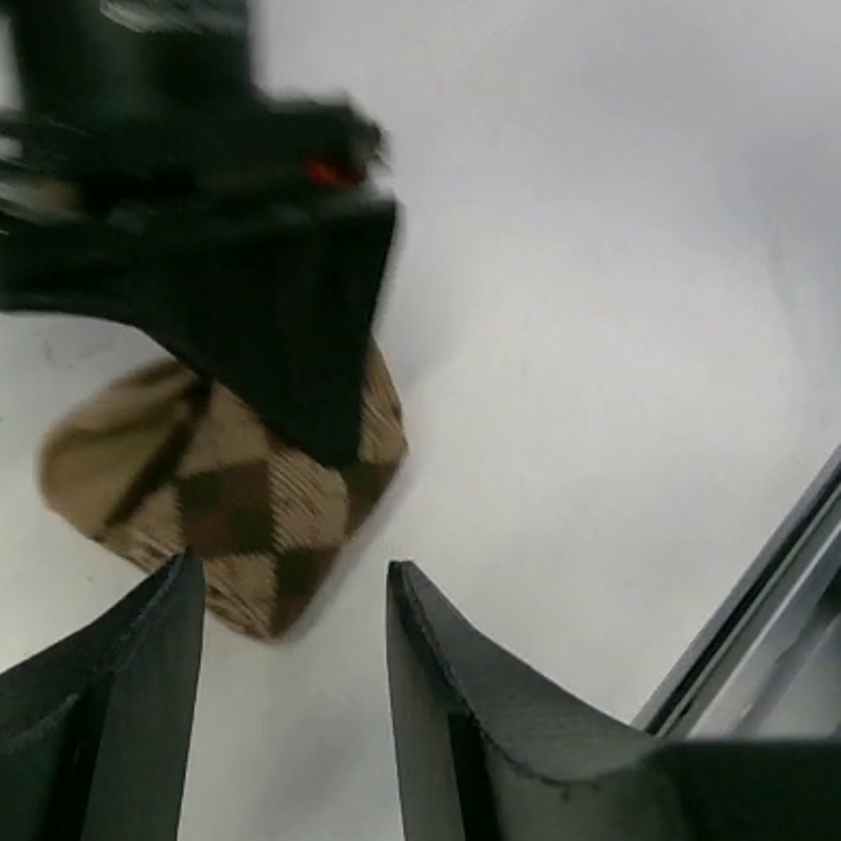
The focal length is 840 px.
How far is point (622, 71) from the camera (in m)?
0.377
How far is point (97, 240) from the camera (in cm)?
16.4
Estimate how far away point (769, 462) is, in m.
0.323
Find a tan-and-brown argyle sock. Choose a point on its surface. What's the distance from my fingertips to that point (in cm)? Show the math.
Where the fingertips would meet: pixel (294, 576), depth ≈ 14.9 cm
Tan-and-brown argyle sock: pixel (163, 466), depth ≈ 23.9 cm
Forward = object depth − fingertip depth = 23.9 − 14.9 = 9.0 cm
Right of the fingertips ≈ -4.1 cm
Down from the fingertips ≈ -2.1 cm
Distance = √(forward² + right² + down²) = √(9.0² + (-4.1)² + (-2.1)²) = 10.1 cm
